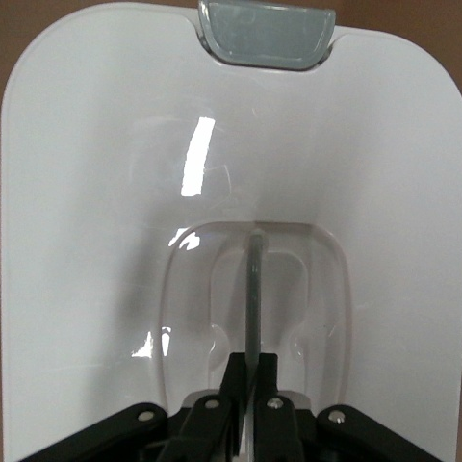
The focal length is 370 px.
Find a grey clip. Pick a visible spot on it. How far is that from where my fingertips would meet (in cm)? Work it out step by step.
Where the fingertips would meet: at (251, 376), depth ≈ 16.4 cm
Grey clip: at (247, 33), depth ≈ 16.4 cm
Ahead = object depth - fingertip depth = 16.4 - 16.4 = 0.0 cm
Right of the fingertips ≈ -0.2 cm
Down from the fingertips ≈ -15.2 cm
Straight-line distance = √(ahead² + right² + down²) = √(0.0² + (-0.2)² + (-15.2)²) = 15.2 cm
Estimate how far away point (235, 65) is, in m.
0.168
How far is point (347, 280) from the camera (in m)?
0.198
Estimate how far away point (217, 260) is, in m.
0.192
